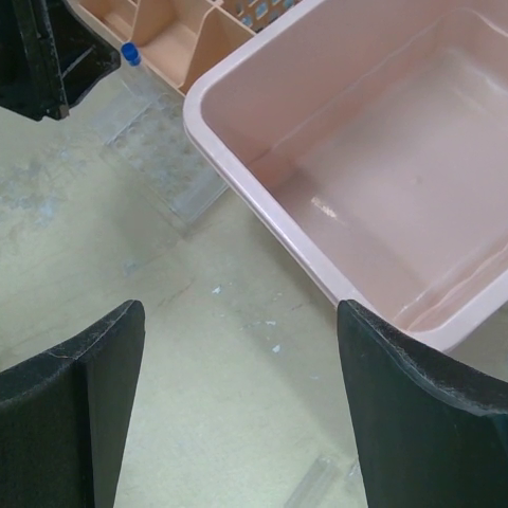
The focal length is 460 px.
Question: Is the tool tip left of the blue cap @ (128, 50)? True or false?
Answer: False

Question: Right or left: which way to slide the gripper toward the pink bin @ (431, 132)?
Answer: Right

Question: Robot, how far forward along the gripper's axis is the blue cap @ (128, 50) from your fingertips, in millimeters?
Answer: 294 millimeters

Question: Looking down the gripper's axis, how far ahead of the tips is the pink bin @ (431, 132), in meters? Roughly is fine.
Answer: 0.26 meters

